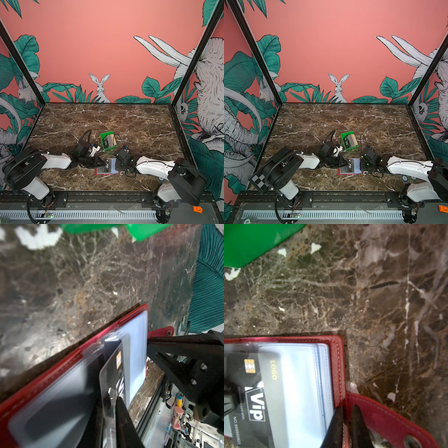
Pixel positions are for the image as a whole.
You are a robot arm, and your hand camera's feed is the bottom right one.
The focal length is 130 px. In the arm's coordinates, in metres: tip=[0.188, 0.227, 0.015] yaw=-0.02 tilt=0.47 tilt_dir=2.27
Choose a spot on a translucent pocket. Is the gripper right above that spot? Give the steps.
Translucent pocket: at (273, 371)
Where the gripper would land: (346, 407)
Error right in the picture ≈ -0.056 m
Error up in the picture ≈ 0.027 m
Picture right, in the arm's axes = (cos(yaw), sin(yaw)) = (cos(-0.02), sin(-0.02)) = (1.000, -0.020)
Picture up, in the arm's axes = (-sin(yaw), cos(yaw)) = (0.020, 1.000)
Move = error right · picture right + error up · picture up = -0.056 · (1.000, -0.020) + 0.027 · (0.020, 1.000) = (-0.055, 0.028) m
New position = tip + move = (0.188, 0.227) + (-0.055, 0.028) = (0.133, 0.255) m
Length of the move = √((-0.055)² + 0.028²) = 0.062 m
Lined up (within 0.02 m)? 0.062 ≥ 0.02, so no
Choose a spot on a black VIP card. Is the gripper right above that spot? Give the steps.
Black VIP card: at (255, 398)
Where the gripper would land: (346, 407)
Error right in the picture ≈ -0.077 m
Error up in the picture ≈ 0.002 m
Picture right, in the arm's axes = (cos(yaw), sin(yaw)) = (cos(-0.02), sin(-0.02)) = (1.000, -0.020)
Picture up, in the arm's axes = (-sin(yaw), cos(yaw)) = (0.020, 1.000)
Move = error right · picture right + error up · picture up = -0.077 · (1.000, -0.020) + 0.002 · (0.020, 1.000) = (-0.077, 0.004) m
New position = tip + move = (0.188, 0.227) + (-0.077, 0.004) = (0.111, 0.231) m
Length of the move = √((-0.077)² + 0.004²) = 0.077 m
Lined up (within 0.02 m)? 0.077 ≥ 0.02, so no
